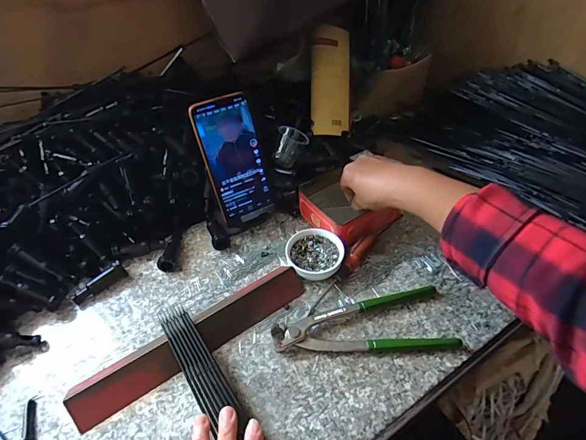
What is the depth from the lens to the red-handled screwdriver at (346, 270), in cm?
44.8
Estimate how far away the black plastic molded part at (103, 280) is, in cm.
44.6
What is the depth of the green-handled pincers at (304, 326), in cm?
40.4
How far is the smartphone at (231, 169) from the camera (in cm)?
47.5
